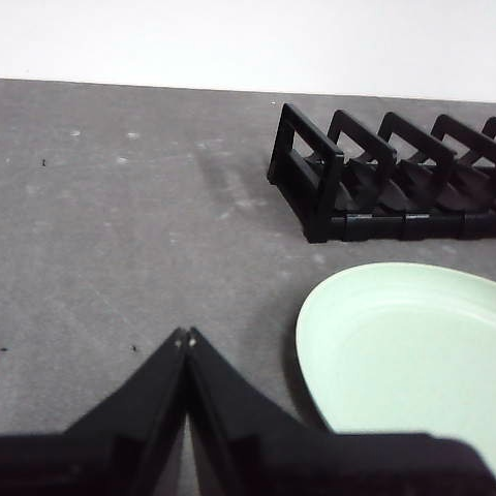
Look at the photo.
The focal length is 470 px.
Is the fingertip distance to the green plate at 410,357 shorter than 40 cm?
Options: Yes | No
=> Yes
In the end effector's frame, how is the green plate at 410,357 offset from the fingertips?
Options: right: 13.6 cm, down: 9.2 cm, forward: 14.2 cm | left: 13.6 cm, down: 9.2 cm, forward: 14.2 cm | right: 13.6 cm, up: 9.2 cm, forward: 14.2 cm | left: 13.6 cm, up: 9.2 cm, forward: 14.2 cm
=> right: 13.6 cm, down: 9.2 cm, forward: 14.2 cm
